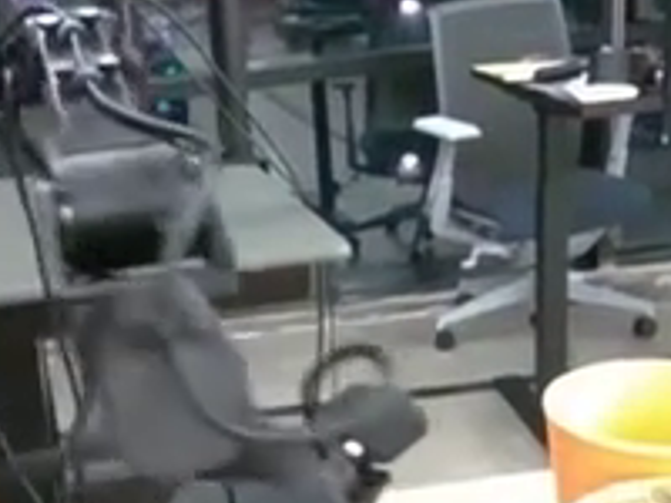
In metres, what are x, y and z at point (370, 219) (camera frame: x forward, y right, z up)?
(3.810, 0.102, 0.102)

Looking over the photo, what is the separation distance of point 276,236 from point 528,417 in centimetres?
190.0

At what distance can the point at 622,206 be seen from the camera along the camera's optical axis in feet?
11.822

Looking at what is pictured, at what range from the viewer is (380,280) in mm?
3863

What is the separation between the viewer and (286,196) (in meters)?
1.431

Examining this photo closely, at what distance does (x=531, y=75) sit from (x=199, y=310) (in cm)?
244.0

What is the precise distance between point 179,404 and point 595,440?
161 millimetres

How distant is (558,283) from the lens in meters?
2.906

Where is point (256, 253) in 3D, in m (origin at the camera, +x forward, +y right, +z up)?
(1.196, -0.089, -0.003)

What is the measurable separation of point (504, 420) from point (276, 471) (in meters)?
2.607

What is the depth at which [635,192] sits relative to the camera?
11.910ft

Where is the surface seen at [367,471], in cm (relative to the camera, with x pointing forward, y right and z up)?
(50.0, 1.3, -10.0)

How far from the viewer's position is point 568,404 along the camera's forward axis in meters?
0.464

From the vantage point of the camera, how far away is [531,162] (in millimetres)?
3341

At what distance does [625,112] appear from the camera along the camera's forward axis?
7.992 ft

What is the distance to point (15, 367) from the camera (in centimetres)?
113.2
